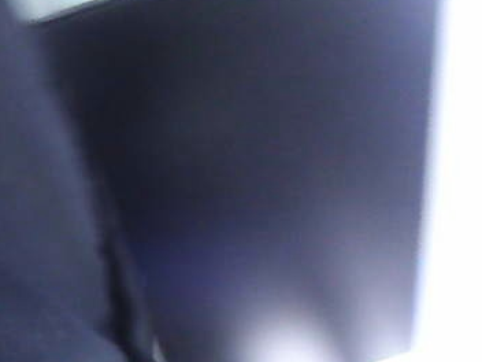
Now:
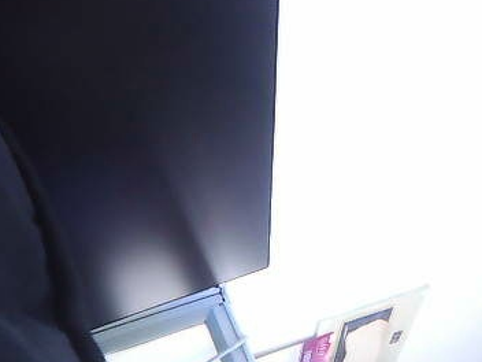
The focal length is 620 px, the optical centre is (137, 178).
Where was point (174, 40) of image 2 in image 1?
[320, 112]
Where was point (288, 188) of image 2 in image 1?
[440, 259]
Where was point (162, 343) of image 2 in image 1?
out of view
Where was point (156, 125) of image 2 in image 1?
[301, 196]
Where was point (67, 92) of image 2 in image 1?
[213, 166]
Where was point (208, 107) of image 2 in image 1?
[356, 177]
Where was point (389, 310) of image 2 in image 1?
out of view
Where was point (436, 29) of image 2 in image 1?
out of view
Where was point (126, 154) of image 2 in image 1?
[270, 225]
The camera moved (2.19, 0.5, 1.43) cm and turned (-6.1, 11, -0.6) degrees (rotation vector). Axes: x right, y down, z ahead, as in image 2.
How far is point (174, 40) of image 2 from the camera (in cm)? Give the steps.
Match in image 1: (320, 112)
Lens distortion: small
Without the rotation = (320, 112) rotated by (6.1, -11, 0.6) degrees = (199, 49)
Shift in x = 199 - 174 = 25 px
Pixels from centre = 199 - 137 = 62 px
Depth = (focal length · move right - pixels from centre · move ahead) / shift = (620 · 2.19 - 62 · 1.43) / 25 = (1357.8 - 88.66) / 25 = 1269.14 / 25 = 50.8 cm
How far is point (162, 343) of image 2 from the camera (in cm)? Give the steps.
Match in image 1: out of view, so can't triangulate
Depth ≈ 94.9 cm
